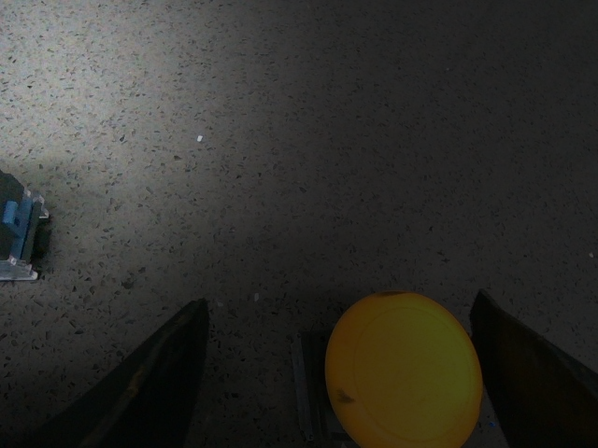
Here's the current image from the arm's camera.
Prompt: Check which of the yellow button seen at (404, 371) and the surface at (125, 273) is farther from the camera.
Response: the surface at (125, 273)

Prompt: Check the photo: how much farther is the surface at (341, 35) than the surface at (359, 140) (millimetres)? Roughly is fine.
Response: roughly 41 millimetres

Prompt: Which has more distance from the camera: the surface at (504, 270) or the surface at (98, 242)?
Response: the surface at (504, 270)

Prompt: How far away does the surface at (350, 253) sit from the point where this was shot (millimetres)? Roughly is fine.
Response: roughly 179 millimetres

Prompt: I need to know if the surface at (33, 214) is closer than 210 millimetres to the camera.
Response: yes

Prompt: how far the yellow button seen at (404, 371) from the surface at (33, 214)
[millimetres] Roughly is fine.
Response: roughly 138 millimetres

